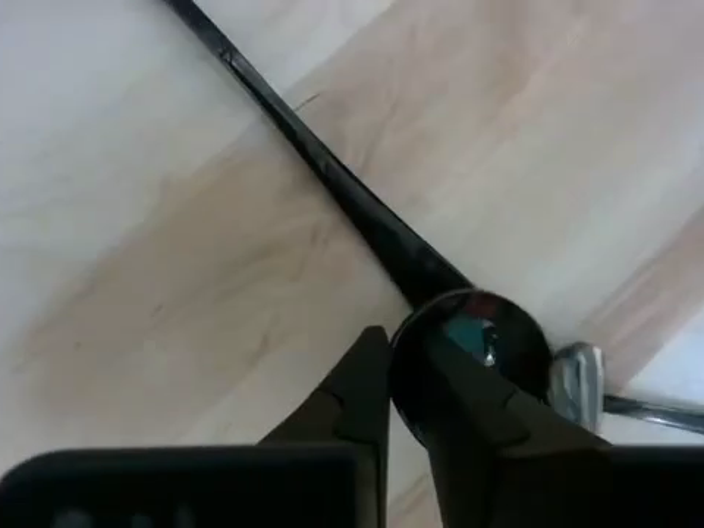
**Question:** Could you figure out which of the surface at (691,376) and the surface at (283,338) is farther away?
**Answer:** The more distant is the surface at (691,376).

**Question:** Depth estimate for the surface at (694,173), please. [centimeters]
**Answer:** Close to 13.5 cm.

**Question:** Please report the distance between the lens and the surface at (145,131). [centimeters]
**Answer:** The surface at (145,131) sits about 10.2 cm away.

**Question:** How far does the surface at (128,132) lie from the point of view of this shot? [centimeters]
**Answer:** Roughly 10.1 cm from the viewpoint.

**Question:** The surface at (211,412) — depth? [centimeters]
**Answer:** About 11.3 cm.

